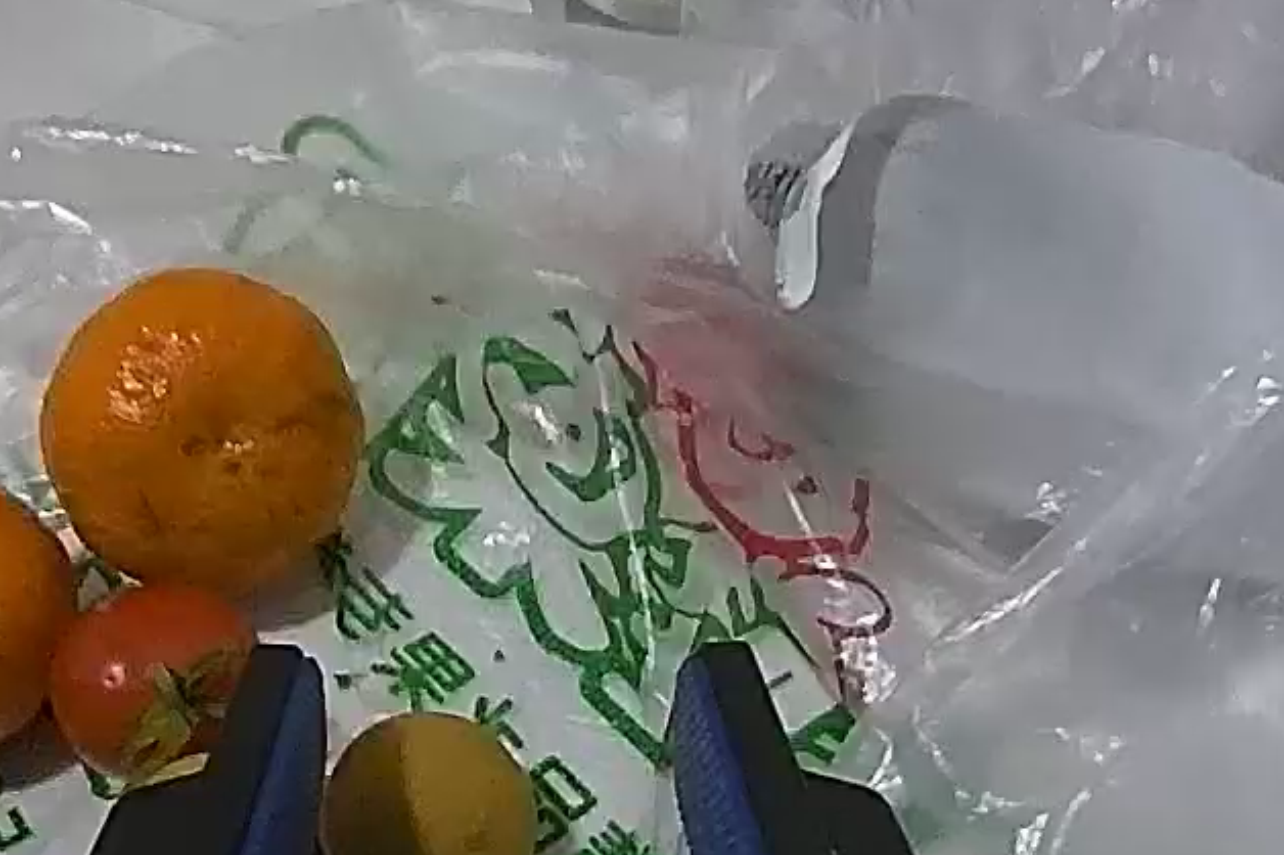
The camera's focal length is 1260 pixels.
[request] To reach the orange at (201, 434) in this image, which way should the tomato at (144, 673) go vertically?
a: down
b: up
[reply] b
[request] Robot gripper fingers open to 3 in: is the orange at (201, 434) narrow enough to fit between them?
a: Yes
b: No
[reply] a
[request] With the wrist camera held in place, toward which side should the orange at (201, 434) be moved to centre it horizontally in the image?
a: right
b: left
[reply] a
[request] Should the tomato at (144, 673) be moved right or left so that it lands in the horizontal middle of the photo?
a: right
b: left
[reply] a
